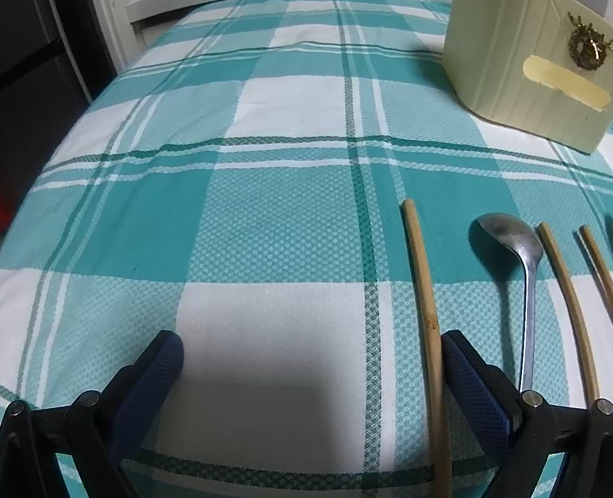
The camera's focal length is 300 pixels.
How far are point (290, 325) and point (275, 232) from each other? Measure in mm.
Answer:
45 millimetres
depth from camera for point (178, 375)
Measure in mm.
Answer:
103 millimetres
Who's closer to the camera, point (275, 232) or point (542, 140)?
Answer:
point (275, 232)
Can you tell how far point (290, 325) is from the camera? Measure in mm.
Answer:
116 millimetres
